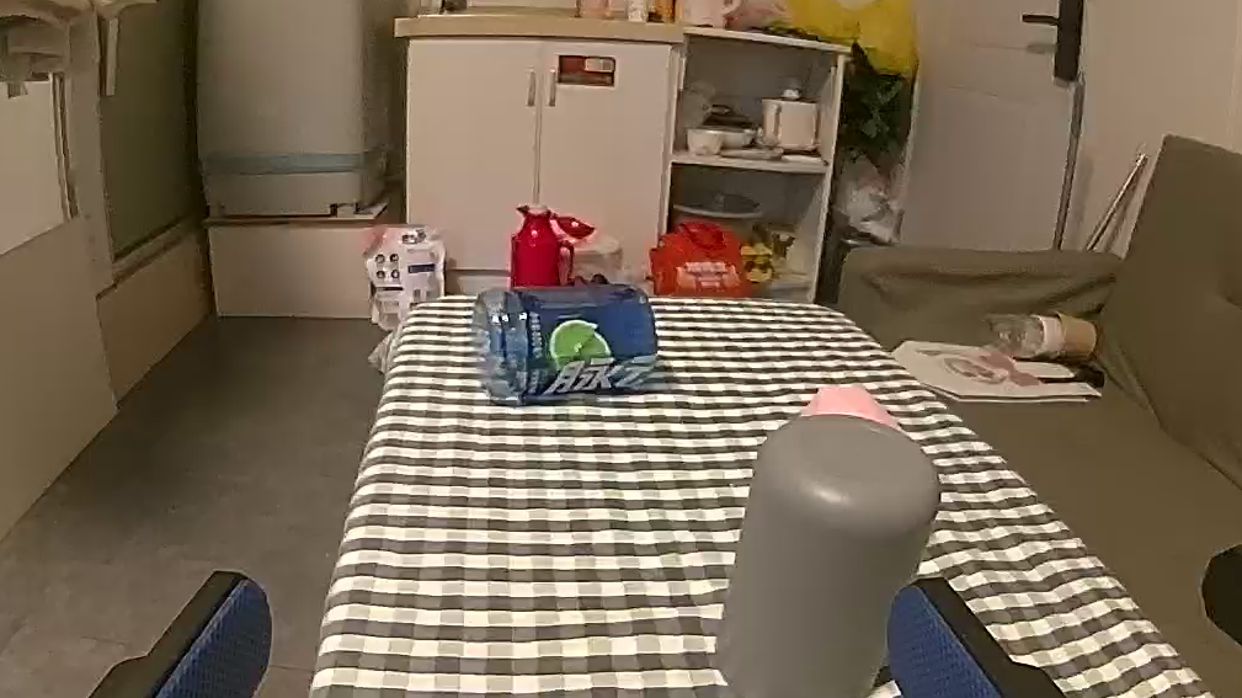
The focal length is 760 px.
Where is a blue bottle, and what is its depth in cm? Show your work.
Location: (559, 342)
Endpoints: (478, 348), (656, 338)
Apparent size = sqrt((656 - 478)**2 + (348 - 338)**2) = 178 px
Actual size ~ 11.6 cm
Depth = focal length * actual size / apparent size = 760 * 11.6 / 178 = 49.5 cm
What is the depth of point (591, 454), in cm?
43.7
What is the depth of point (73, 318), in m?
1.258
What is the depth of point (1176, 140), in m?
0.970
